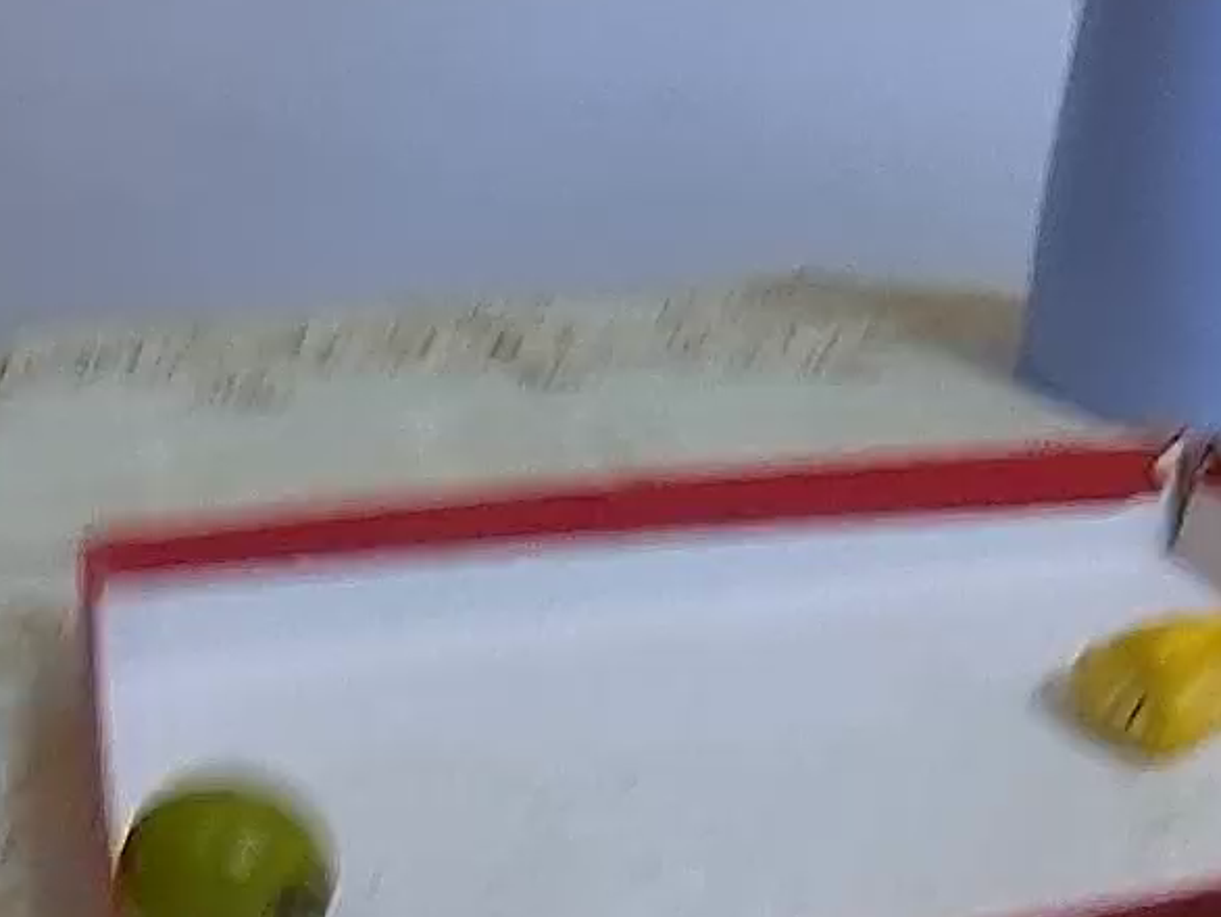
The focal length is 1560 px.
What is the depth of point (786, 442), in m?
0.535
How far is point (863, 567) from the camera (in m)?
0.413
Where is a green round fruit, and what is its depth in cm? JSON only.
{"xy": [223, 872], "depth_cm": 25.0}
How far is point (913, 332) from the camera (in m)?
0.678
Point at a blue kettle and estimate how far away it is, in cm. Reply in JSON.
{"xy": [1219, 269], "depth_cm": 53.7}
